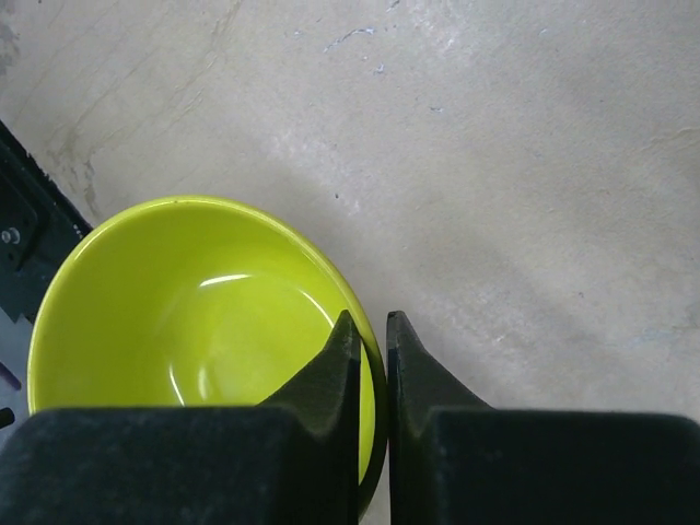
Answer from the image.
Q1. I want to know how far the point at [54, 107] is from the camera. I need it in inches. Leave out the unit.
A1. 14

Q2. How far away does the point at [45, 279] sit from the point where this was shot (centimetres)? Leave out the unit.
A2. 40

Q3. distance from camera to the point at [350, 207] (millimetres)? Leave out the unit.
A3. 272

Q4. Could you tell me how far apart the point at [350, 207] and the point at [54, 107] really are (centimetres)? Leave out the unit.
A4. 25

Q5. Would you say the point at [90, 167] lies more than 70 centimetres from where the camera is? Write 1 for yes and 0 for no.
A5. 0

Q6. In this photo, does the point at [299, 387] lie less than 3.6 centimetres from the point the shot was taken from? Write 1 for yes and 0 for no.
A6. 0

